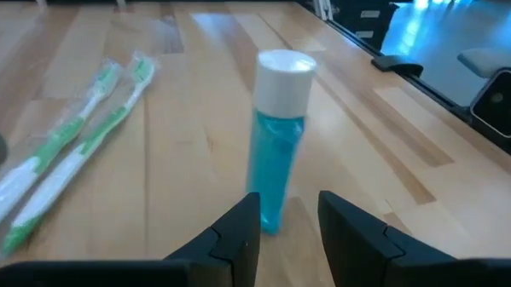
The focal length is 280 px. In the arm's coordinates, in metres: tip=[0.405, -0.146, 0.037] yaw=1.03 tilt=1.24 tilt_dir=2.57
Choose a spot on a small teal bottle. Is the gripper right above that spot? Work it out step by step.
Small teal bottle: pixel (278, 140)
Going straight down, the gripper lands at: (280, 260)
Error right in the picture: about -0.007 m
Error up in the picture: about 0.017 m
Picture right, in the arm's axes = (cos(yaw), sin(yaw)) = (cos(1.03), sin(1.03)) = (0.515, 0.857)
Picture up, in the arm's axes = (-sin(yaw), cos(yaw)) = (-0.857, 0.515)
Move = error right * picture right + error up * picture up = -0.007 * (0.515, 0.857) + 0.017 * (-0.857, 0.515) = (-0.018, 0.003) m
Goal = tip + move = (0.405, -0.146) + (-0.018, 0.003) = (0.387, -0.143) m
Length of the move = sqrt((-0.018)^2 + 0.003^2) = 0.018 m
Lined up (within 0.02 m)? 0.018 < 0.02, so yes
